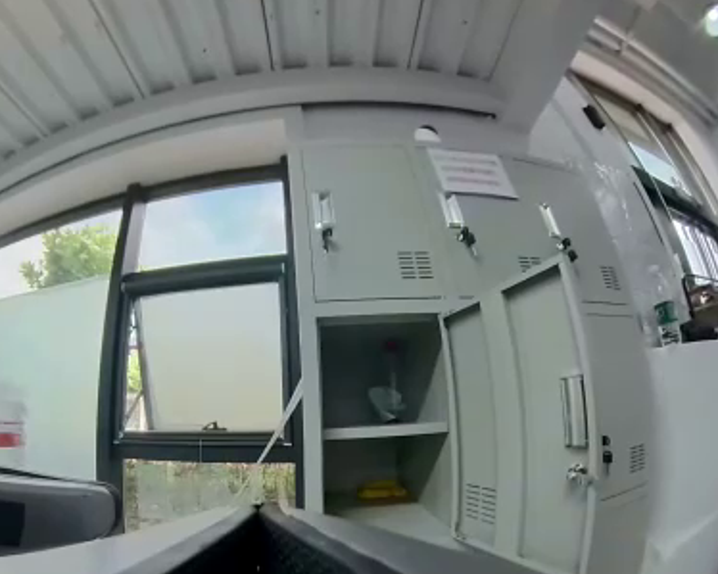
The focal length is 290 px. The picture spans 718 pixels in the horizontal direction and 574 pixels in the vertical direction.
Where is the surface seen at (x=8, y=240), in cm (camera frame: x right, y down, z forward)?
(-245.1, -56.5, 118.7)

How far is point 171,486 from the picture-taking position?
94.1 cm

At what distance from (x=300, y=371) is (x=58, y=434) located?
1385 millimetres

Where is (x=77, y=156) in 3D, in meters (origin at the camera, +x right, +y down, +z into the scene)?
(-1.515, -0.899, 1.178)

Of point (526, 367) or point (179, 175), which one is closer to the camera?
point (526, 367)

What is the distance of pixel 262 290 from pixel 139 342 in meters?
0.704

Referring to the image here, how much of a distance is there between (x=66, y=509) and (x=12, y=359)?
6.945ft

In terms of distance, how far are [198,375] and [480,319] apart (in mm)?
1225

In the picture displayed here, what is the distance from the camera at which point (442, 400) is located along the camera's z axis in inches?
23.20

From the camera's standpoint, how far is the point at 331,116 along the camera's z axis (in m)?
1.490

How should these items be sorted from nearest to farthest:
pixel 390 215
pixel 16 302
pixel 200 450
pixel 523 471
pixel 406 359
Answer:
1. pixel 523 471
2. pixel 390 215
3. pixel 406 359
4. pixel 200 450
5. pixel 16 302

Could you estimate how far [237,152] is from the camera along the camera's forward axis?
1.509m

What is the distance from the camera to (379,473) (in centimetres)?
77.8

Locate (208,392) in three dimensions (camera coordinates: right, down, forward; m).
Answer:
(-0.693, 0.483, 1.163)

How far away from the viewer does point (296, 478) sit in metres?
0.943

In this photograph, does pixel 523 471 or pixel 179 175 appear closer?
pixel 523 471

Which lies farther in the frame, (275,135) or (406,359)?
(275,135)

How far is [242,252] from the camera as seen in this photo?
1428 millimetres

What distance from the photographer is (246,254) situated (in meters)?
1.425

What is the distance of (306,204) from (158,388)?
3.854 feet

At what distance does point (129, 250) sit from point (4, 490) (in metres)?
1.642

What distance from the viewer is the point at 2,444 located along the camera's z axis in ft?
1.283

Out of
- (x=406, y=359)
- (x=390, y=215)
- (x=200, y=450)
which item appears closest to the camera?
(x=390, y=215)
